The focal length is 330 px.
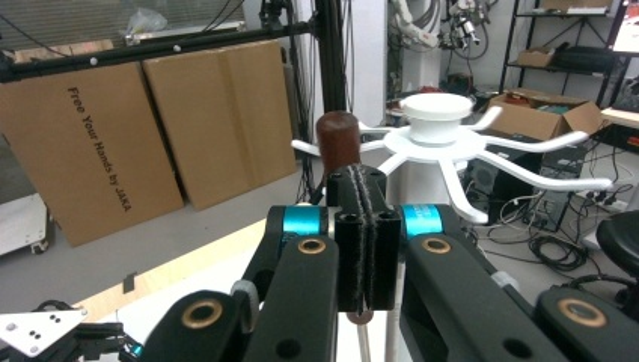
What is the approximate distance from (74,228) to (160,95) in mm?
878

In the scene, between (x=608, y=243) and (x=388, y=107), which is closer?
(x=608, y=243)

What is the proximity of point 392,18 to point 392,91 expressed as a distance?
649 mm

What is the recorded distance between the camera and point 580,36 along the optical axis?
2.54 m

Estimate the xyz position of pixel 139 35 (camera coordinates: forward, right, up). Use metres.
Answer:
(1.905, -1.057, 0.847)

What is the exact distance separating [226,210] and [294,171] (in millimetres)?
588

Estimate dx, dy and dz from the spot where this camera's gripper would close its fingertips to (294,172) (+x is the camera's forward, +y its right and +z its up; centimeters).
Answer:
(226.9, -19.2, 6.0)

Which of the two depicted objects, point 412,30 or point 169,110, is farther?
point 412,30

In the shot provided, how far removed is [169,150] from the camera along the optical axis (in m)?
1.96

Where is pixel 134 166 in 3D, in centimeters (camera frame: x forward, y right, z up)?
(184.4, -104.7, 7.6)

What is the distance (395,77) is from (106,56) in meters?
2.59

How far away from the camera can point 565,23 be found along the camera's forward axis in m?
2.58

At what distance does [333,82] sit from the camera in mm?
1395

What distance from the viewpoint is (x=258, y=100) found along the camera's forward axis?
201.4 centimetres

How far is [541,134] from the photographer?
2192 mm

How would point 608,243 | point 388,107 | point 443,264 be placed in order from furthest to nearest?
point 388,107 → point 608,243 → point 443,264

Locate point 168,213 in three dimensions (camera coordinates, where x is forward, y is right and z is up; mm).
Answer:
(2043, -950, -208)

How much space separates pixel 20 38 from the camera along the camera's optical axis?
6.195ft

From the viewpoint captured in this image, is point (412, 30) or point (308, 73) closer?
point (308, 73)

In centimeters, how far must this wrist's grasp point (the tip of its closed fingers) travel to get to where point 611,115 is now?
151.5

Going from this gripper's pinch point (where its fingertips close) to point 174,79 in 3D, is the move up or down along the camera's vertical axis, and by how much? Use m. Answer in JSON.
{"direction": "up", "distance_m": 0.532}

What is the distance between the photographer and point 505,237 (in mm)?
1607

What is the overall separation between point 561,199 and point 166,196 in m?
2.12

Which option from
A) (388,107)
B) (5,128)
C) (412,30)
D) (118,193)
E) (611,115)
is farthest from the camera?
(388,107)

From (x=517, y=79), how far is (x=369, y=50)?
1.48 meters

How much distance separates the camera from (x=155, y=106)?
1.84 metres

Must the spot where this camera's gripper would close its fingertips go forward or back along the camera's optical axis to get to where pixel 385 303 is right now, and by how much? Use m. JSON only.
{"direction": "back", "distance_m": 0.027}
